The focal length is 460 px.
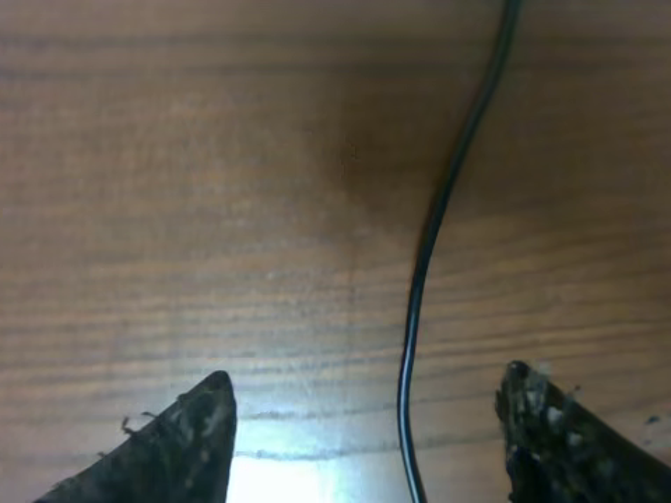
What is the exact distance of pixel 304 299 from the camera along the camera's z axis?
178 mm

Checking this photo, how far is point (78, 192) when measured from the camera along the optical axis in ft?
0.58

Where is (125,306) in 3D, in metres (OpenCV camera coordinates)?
(-0.082, 0.021, 0.180)

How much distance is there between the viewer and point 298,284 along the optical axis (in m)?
0.18

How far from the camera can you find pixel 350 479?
0.593ft

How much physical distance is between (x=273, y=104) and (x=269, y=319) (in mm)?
83

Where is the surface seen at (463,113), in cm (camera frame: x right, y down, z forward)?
(5.0, -5.3, 17.3)

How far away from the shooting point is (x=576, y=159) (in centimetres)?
17.3

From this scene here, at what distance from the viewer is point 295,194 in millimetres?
176

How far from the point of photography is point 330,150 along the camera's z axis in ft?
0.57

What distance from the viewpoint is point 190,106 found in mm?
176

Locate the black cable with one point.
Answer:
(422, 263)

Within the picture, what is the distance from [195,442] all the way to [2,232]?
153 millimetres

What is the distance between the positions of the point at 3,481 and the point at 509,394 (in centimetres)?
20.0
